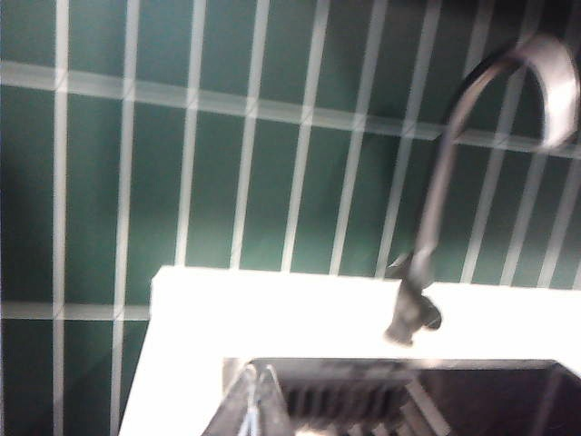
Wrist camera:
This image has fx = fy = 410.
Question: hmm, the faucet... left of my hand or right?
Answer: For the faucet, it's right.

Question: Which direction, up or down in its own view, must the hand go to point right at the faucet?
Answer: Head up to aim at the faucet.

